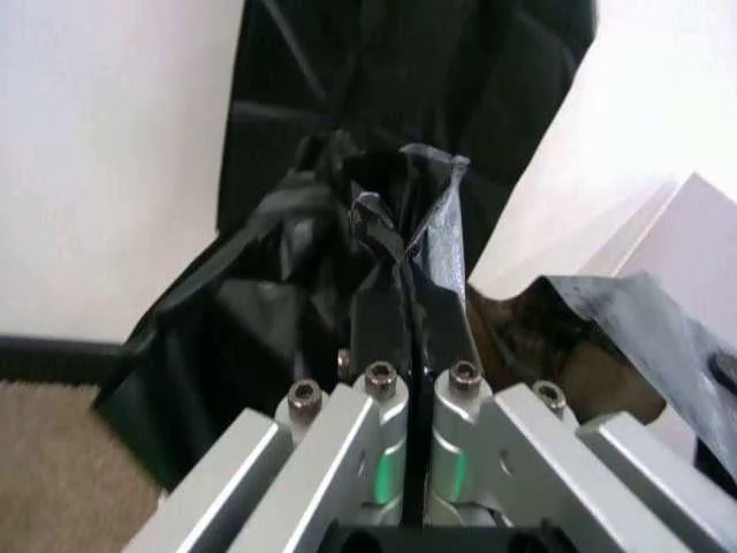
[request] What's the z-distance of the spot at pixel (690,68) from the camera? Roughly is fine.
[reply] It's roughly 46 centimetres from the lens.
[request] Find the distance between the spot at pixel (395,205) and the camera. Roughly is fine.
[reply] It's 14 centimetres away.
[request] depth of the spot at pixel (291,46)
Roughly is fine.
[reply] Depth: 28 centimetres.
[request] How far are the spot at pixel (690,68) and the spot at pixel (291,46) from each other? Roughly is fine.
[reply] That's roughly 49 centimetres.
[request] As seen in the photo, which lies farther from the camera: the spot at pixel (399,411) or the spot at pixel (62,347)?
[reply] The spot at pixel (62,347) is further away.
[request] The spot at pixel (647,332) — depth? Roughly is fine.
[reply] About 19 centimetres from the camera.
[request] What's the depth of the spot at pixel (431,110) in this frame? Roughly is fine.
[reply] It's about 35 centimetres away.
